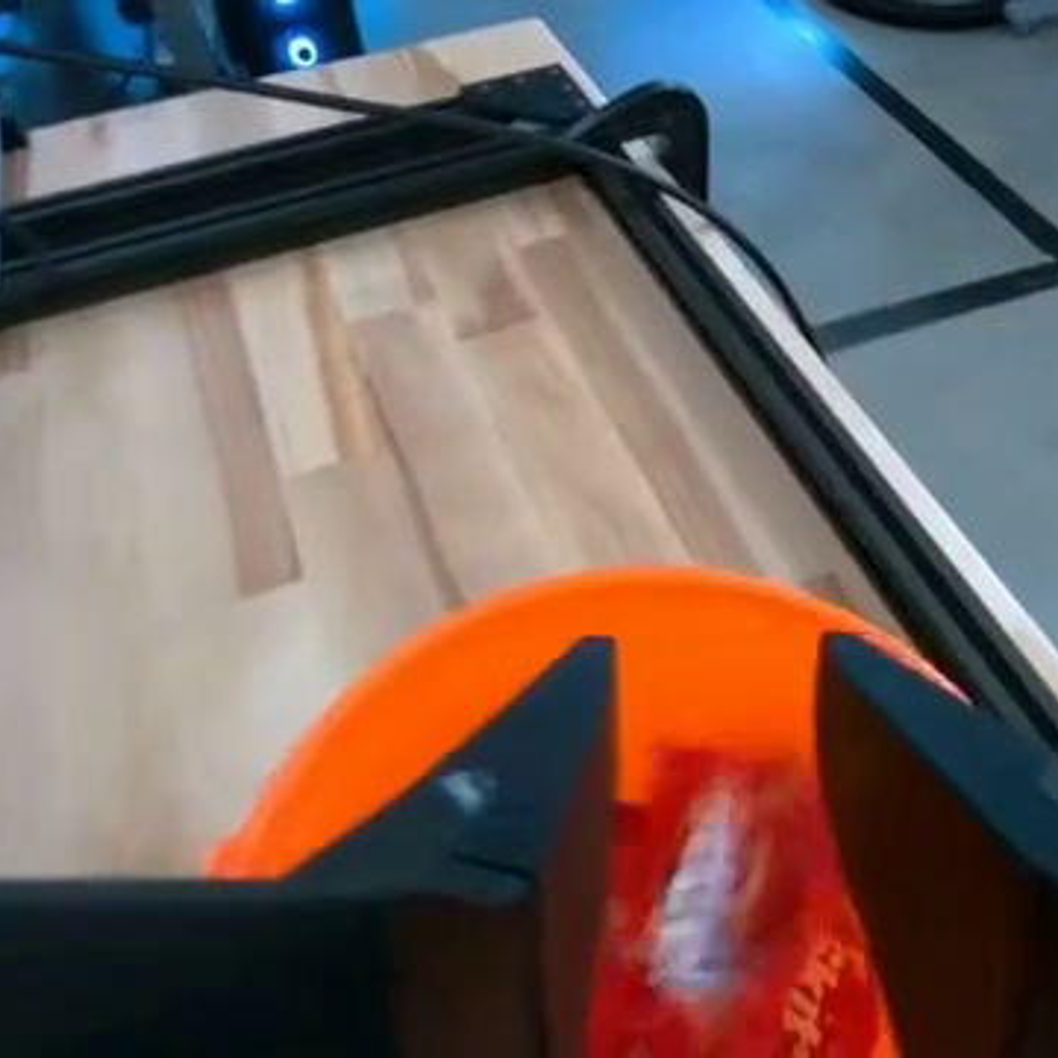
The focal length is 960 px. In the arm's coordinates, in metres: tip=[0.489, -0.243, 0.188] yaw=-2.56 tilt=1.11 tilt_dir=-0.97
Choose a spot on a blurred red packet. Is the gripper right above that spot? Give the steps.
Blurred red packet: at (712, 871)
Where the gripper would land: (723, 1007)
Error right in the picture: about 0.000 m
Error up in the picture: about 0.027 m
Picture right, in the arm's axes = (cos(yaw), sin(yaw)) = (cos(-2.56), sin(-2.56)) = (-0.836, -0.549)
Picture up, in the arm's axes = (-sin(yaw), cos(yaw)) = (0.549, -0.836)
Move = error right * picture right + error up * picture up = 0.000 * (-0.836, -0.549) + 0.027 * (0.549, -0.836) = (0.015, -0.023) m
New position = tip + move = (0.489, -0.243) + (0.015, -0.023) = (0.504, -0.266) m
Distance to move = sqrt(0.015^2 + (-0.023)^2) = 0.027 m
Lined up (within 0.02 m)? 0.027 >= 0.02, so no
